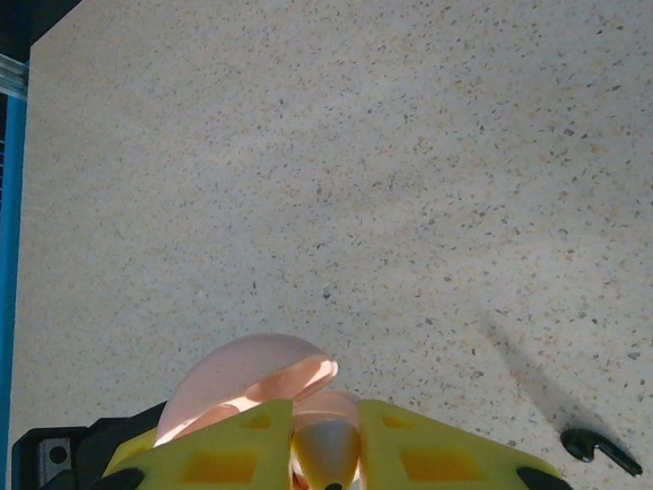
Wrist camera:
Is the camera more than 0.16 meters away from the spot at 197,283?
Yes.
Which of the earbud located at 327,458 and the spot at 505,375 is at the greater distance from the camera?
The spot at 505,375.
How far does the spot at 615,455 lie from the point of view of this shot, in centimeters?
Around 19.4 centimeters.
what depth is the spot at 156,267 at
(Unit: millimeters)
Around 397 millimeters.
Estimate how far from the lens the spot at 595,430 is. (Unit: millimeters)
Around 203 millimeters.
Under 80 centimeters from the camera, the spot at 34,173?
Yes.
